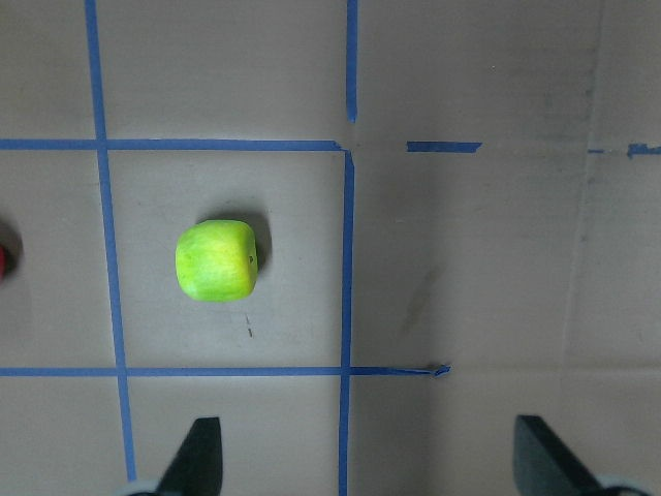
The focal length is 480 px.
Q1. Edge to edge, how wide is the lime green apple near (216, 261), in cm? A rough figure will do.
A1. Approximately 7cm.

